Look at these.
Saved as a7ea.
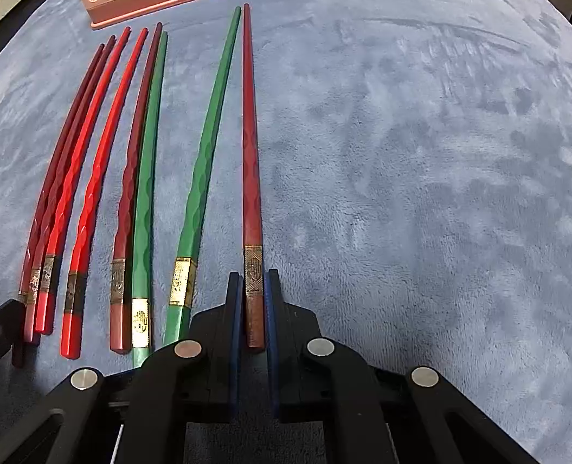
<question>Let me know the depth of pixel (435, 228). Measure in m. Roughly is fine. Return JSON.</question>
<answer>{"result_m": 0.13}</answer>
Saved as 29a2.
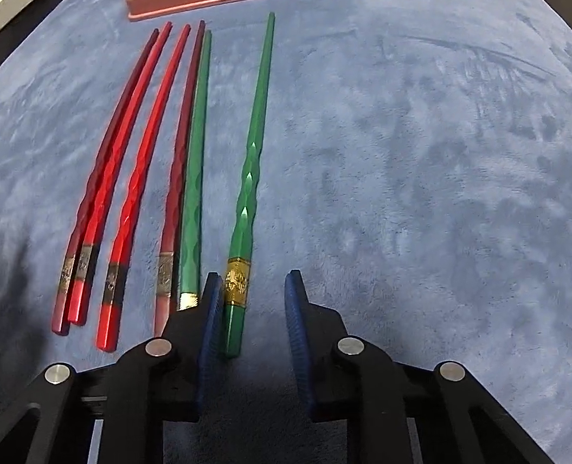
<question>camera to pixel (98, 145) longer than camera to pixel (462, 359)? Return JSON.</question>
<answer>{"result": true}</answer>
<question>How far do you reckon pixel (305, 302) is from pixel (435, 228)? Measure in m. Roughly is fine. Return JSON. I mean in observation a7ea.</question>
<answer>{"result_m": 0.06}</answer>
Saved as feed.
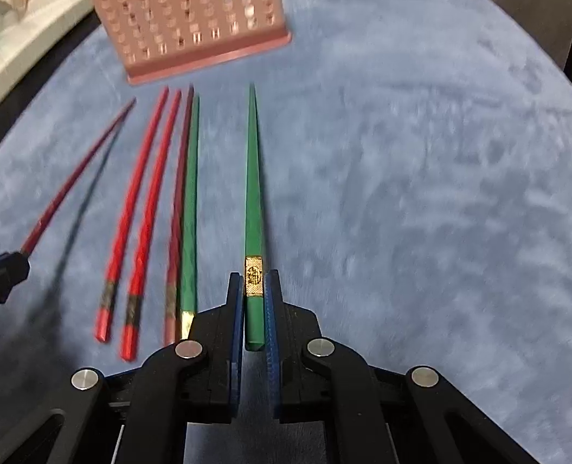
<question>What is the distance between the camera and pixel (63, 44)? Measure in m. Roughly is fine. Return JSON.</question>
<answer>{"result_m": 0.48}</answer>
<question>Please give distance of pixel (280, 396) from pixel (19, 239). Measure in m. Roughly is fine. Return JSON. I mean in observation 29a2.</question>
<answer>{"result_m": 0.17}</answer>
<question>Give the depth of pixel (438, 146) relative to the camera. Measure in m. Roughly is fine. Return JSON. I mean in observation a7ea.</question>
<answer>{"result_m": 0.15}</answer>
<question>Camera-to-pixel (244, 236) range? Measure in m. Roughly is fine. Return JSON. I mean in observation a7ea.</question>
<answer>{"result_m": 0.14}</answer>
